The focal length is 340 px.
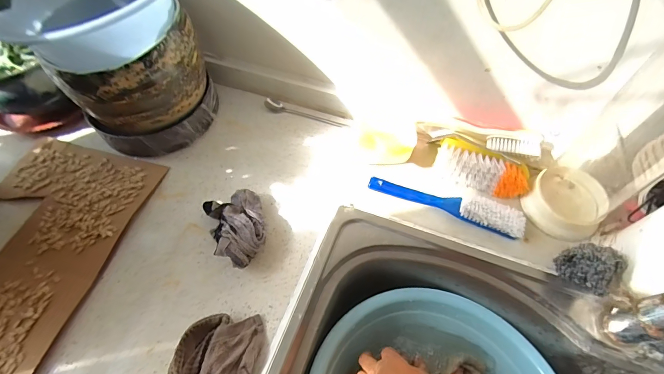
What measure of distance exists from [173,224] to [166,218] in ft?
0.062

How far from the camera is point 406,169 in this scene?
0.574m

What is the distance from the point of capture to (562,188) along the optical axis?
533 millimetres

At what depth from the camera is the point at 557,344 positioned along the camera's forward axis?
1.556 ft

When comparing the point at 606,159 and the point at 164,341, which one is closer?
the point at 164,341

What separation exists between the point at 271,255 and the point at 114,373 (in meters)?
0.234

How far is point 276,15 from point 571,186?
0.554 metres

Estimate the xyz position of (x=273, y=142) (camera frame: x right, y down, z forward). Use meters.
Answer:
(-0.103, -0.079, 0.608)

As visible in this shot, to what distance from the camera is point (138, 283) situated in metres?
0.479

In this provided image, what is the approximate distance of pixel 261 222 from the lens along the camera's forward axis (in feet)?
1.611

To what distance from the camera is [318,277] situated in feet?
1.560

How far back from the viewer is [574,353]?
46.1 centimetres

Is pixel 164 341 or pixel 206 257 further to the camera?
pixel 206 257

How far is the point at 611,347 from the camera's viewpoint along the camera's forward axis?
0.438 meters

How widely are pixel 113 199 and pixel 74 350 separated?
21.3 cm

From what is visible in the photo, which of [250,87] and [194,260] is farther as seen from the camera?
[250,87]

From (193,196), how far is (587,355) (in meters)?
0.600

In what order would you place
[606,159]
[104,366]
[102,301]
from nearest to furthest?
[104,366], [102,301], [606,159]

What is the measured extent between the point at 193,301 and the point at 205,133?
0.977ft

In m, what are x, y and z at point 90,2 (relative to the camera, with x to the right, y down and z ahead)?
(-0.373, -0.285, 0.530)

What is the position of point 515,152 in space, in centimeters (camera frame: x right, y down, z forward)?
(27.8, -5.1, 51.9)

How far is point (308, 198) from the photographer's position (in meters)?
0.549

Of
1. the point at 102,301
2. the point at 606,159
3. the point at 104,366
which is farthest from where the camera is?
the point at 606,159
